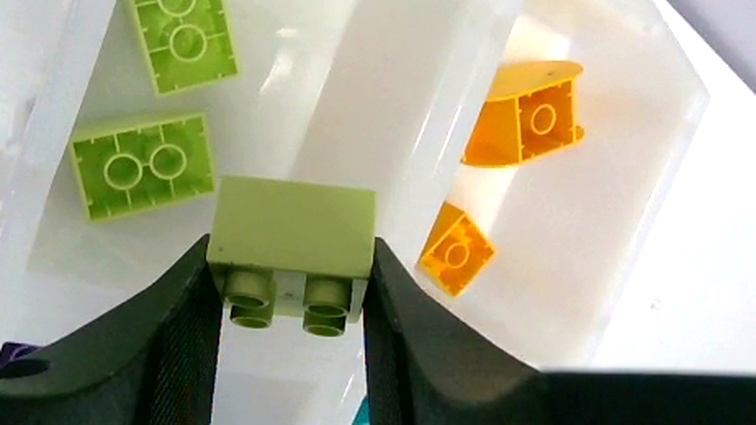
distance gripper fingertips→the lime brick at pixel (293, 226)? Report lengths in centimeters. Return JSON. {"result_cm": 2}
